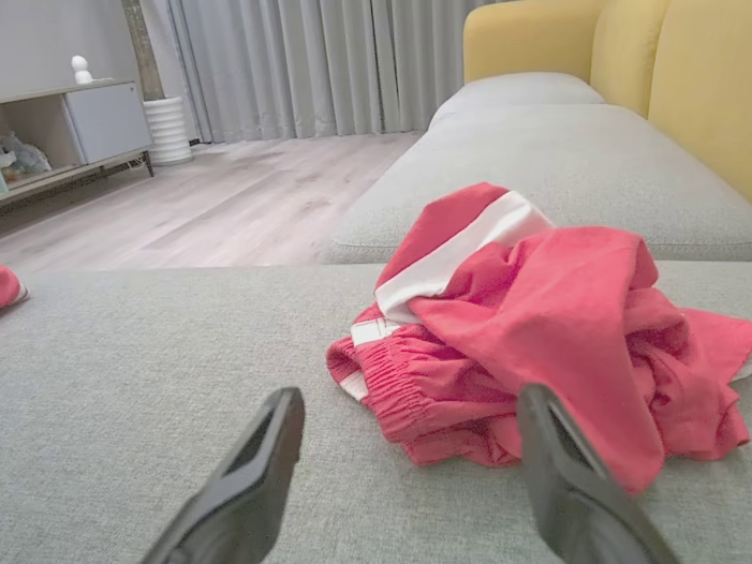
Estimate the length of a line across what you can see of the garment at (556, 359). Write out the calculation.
True span ≈ 16.7 cm
Opposite edges: (376, 297), (744, 424)
Apparent span = √((744 − 376)² + (424 − 297)²) = 389 px
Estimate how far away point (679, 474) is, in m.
0.22
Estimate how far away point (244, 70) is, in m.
3.56
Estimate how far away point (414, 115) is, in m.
3.50
